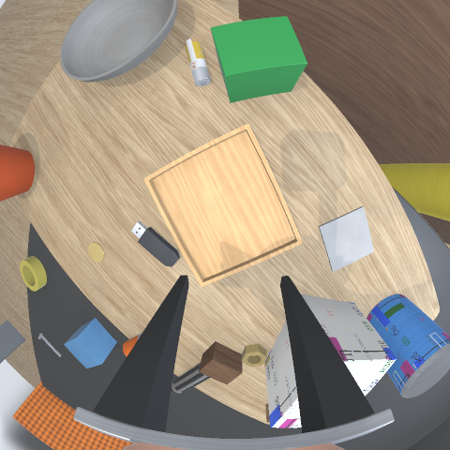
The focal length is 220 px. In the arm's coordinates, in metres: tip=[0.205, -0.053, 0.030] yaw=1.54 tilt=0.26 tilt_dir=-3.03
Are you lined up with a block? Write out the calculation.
Block: at (221, 363)
Going straight down, the gripper lands at: (237, 245)
Error right in the picture ≈ -0.014 m
Error up in the picture ≈ -0.126 m
Picture right, in the arm's axes = (cos(yaw), sin(yaw)) = (cos(1.54), sin(1.54)) = (0.031, 1.000)
Picture up, in the arm's axes = (-sin(yaw), cos(yaw)) = (-1.000, 0.031)
Move = error right × picture right + error up × picture up = -0.014 × (0.031, 1.000) + (-0.126) × (-1.000, 0.031) = (0.126, -0.018) m
Goal = tip + move = (0.205, -0.053) + (0.126, -0.018) = (0.331, -0.071) m
Length of the move = √(0.126² + (-0.018)²) = 0.127 m
Lined up (within 0.02 m)? 0.127 ≥ 0.02, so no
